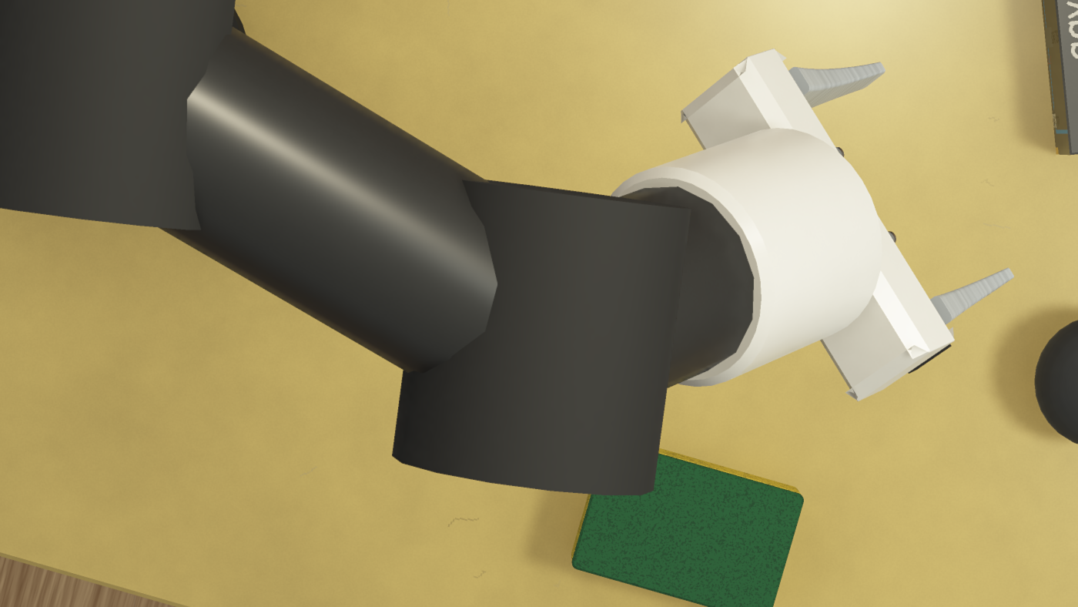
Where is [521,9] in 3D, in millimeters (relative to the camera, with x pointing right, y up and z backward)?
(-7, 127, -1429)

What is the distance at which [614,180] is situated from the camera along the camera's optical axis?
1.43m

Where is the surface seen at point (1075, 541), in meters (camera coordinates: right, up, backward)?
(0.233, -0.103, -1.440)

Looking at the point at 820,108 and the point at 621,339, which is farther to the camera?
the point at 820,108

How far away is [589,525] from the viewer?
1.41m

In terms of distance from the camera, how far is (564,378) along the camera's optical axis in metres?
0.98

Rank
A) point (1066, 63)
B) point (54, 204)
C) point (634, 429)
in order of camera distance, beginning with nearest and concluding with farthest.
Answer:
point (54, 204)
point (634, 429)
point (1066, 63)

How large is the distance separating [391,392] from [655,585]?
5.61 inches

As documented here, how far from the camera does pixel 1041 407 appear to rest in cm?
140.6

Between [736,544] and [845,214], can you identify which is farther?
[736,544]

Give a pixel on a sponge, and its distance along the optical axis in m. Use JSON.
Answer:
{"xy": [694, 534], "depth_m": 1.407}

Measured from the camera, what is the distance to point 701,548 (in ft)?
4.62

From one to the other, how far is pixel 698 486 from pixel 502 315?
0.44 m

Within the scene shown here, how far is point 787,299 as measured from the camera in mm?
1056

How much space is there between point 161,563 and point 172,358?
8.9 cm

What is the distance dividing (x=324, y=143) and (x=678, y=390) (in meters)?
0.50

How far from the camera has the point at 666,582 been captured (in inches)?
55.45

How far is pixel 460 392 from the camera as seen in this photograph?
98.4cm
